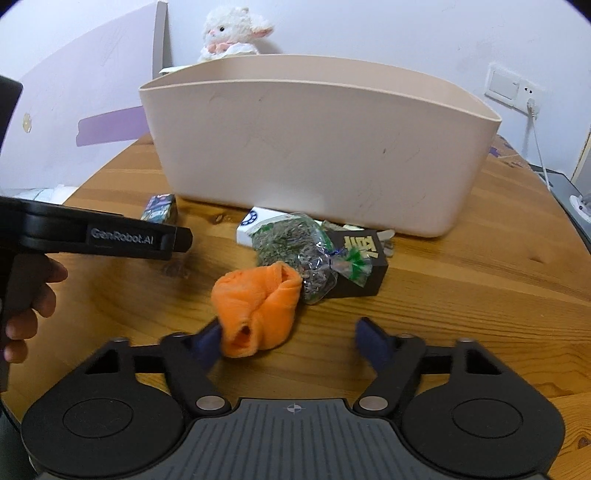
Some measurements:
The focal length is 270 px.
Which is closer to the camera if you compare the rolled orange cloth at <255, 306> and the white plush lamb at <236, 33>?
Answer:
The rolled orange cloth is closest.
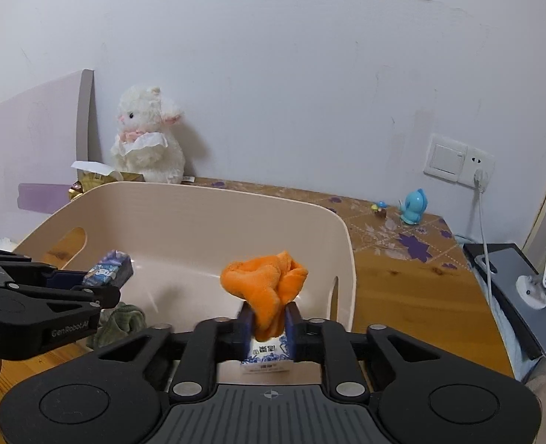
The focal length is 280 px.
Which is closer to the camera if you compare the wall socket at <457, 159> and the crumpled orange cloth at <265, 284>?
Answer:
The crumpled orange cloth is closest.
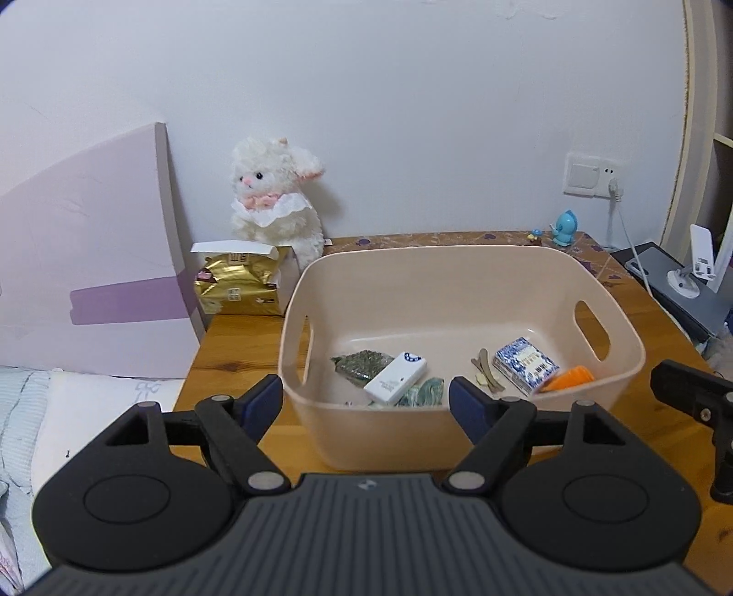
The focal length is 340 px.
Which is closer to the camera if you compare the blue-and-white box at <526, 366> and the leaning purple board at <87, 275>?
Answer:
The blue-and-white box is closest.
